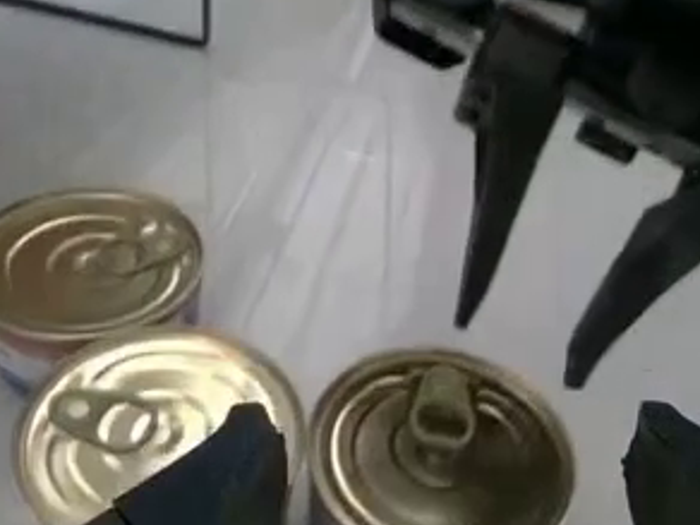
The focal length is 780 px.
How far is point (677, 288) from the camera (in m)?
0.40
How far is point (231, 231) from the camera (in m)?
0.38
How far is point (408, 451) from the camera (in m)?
0.25
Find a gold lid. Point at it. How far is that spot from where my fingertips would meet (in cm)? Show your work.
Where the fingertips would meet: at (453, 448), depth ≈ 11.0 cm
Gold lid: at (142, 391), depth ≈ 24.7 cm
Forward = object depth - fingertip depth = 24.7 - 11.0 = 13.7 cm
Right of the fingertips ≈ -8.6 cm
Down from the fingertips ≈ 0.6 cm
Straight-line distance = sqrt(forward^2 + right^2 + down^2) = sqrt(13.7^2 + (-8.6)^2 + 0.6^2) = 16.2 cm
